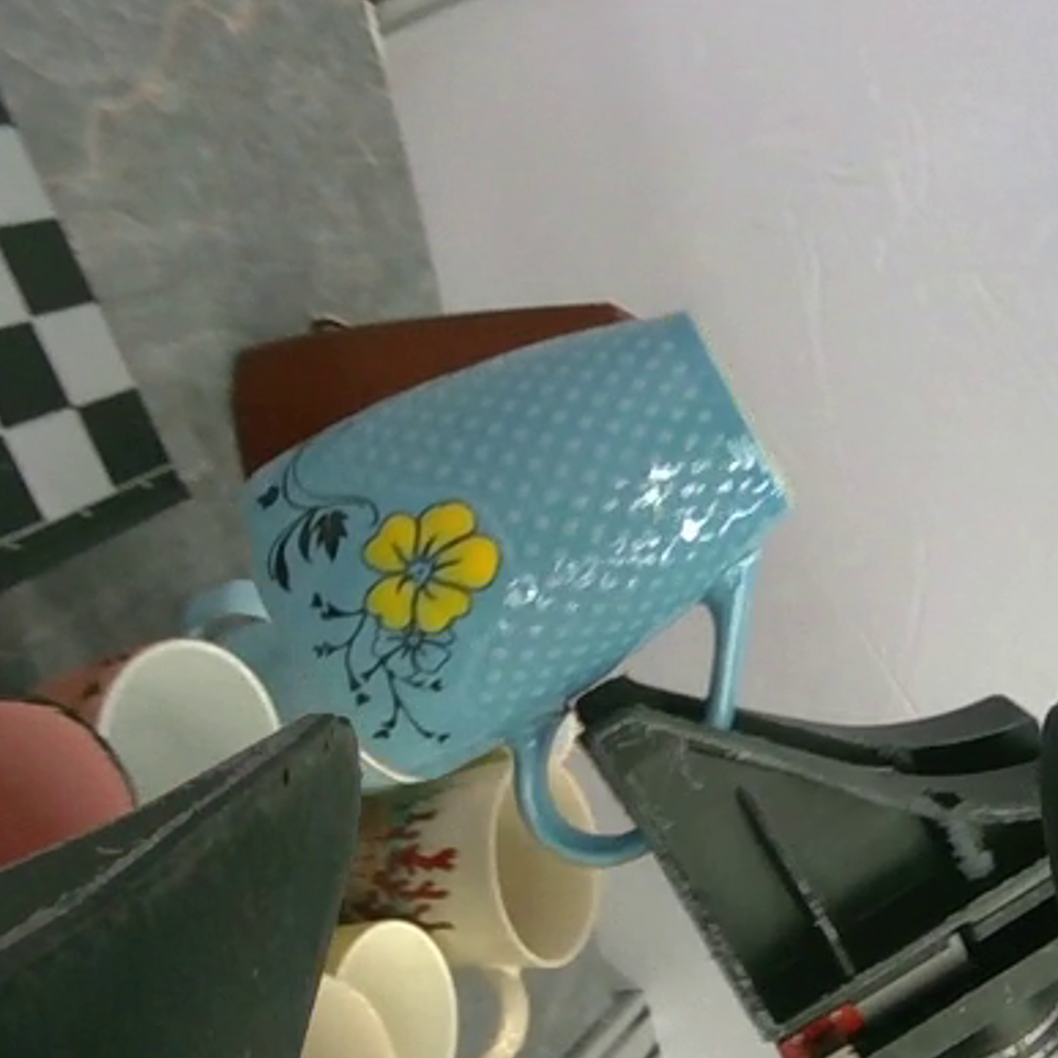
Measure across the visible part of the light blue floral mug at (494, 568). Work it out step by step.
Physical size: about 10.1 cm
Opposite edges: (419, 777), (580, 335)
Size in pixels = sqrt((580 - 419)^2 + (777 - 335)^2) = 470 px
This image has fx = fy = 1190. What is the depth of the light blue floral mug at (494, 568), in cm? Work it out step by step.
Distance from the camera = focal length * physical size / size in pixels = 1190 * 10.1 / 470 = 25.6 cm
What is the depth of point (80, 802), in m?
0.34
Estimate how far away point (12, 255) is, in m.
0.45
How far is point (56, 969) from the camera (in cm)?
8.0
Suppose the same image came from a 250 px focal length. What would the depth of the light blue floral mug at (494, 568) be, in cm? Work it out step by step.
Distance from the camera = focal length * physical size / size in pixels = 250 * 10.1 / 470 = 5.4 cm
